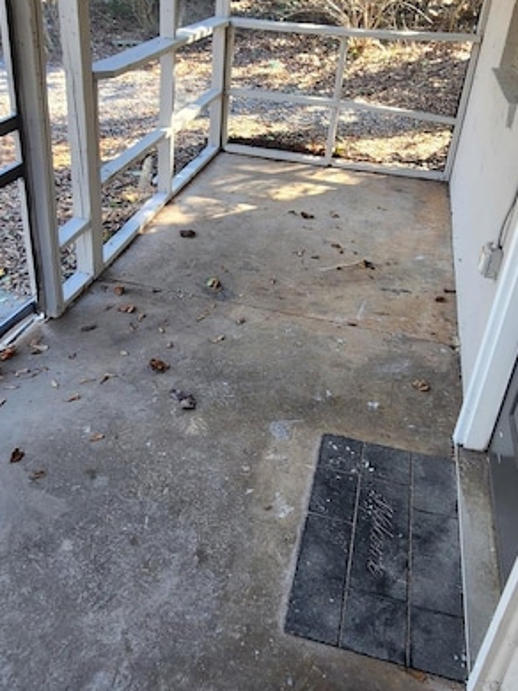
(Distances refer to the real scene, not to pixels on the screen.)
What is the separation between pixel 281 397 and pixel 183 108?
2.49m

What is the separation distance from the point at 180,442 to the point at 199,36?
2940 millimetres

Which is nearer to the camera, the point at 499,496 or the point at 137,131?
the point at 499,496

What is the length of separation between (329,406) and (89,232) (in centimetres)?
157

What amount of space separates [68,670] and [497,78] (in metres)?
3.14

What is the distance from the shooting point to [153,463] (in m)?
2.45

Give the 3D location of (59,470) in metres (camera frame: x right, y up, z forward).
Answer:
(-0.74, -0.44, 2.38)

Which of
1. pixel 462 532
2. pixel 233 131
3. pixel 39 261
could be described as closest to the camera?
pixel 462 532

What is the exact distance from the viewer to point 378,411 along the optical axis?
2.77 meters

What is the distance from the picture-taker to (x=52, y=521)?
2.21 meters

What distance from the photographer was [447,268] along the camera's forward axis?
383 centimetres

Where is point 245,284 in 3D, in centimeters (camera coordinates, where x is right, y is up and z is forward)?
(-8, 37, 352)

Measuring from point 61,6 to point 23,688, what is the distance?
2.58m

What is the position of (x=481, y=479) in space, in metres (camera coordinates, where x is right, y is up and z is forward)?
(0.82, -0.47, 2.50)

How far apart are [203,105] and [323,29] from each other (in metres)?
1.09

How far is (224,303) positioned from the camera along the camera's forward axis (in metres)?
3.35

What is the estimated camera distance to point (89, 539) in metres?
2.17

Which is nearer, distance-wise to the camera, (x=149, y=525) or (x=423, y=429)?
(x=149, y=525)

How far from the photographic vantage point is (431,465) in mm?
2558

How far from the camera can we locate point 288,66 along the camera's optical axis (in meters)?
5.80

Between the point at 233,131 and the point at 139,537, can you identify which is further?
the point at 233,131

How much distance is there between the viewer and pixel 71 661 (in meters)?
1.87

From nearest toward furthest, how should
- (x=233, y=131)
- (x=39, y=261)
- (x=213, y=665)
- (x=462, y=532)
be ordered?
1. (x=213, y=665)
2. (x=462, y=532)
3. (x=39, y=261)
4. (x=233, y=131)
